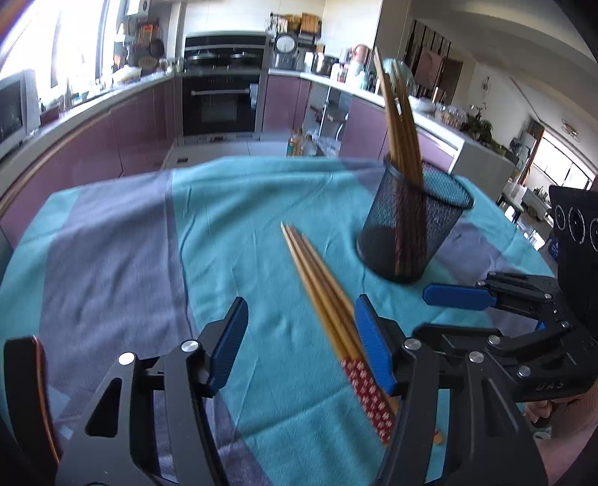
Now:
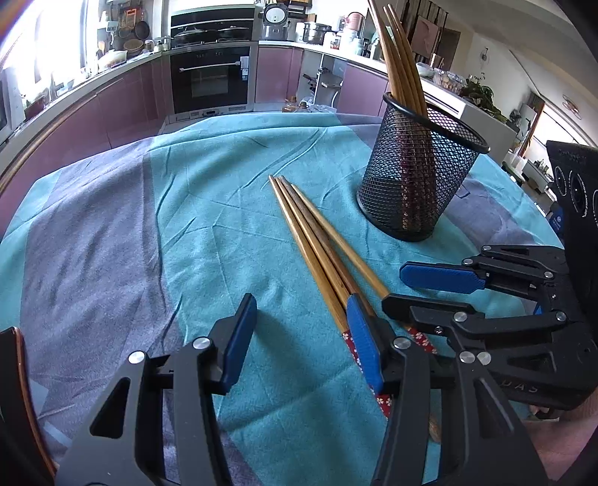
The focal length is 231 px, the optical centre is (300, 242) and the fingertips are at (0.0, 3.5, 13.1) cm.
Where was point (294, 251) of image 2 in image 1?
[302, 292]
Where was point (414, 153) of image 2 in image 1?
[408, 210]
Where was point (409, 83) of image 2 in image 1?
[408, 148]
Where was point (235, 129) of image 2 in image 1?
[249, 172]
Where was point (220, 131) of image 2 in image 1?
[235, 173]
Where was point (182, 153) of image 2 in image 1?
[201, 195]
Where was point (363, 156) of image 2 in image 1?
[364, 205]
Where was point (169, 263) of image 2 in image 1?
[195, 297]
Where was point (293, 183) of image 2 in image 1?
[301, 230]
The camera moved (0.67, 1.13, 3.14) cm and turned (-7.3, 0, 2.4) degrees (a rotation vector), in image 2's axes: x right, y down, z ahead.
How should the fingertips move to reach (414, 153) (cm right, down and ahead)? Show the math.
Match in image 1: (408, 210)
Lens distortion: too large to triangulate
Depth by eye ≈ 13.5 cm
Right of the camera ≈ 7.8 cm
Down from the camera ≈ -6.0 cm
From the fingertips = (right, down, depth) - fingertips = (7.8, -6.0, 13.5) - (0.0, 3.5, 13.1) = (7.8, -9.5, 0.4) cm
Between the fingers? no
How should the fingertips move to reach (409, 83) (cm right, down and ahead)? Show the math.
Match in image 1: (408, 148)
Lens distortion: too large to triangulate
Depth by eye ≈ 14.2 cm
Right of the camera ≈ 9.0 cm
Down from the camera ≈ -13.1 cm
From the fingertips = (right, down, depth) - fingertips = (9.0, -13.1, 14.2) - (0.0, 3.5, 13.1) = (9.0, -16.6, 1.1) cm
Between the fingers? no
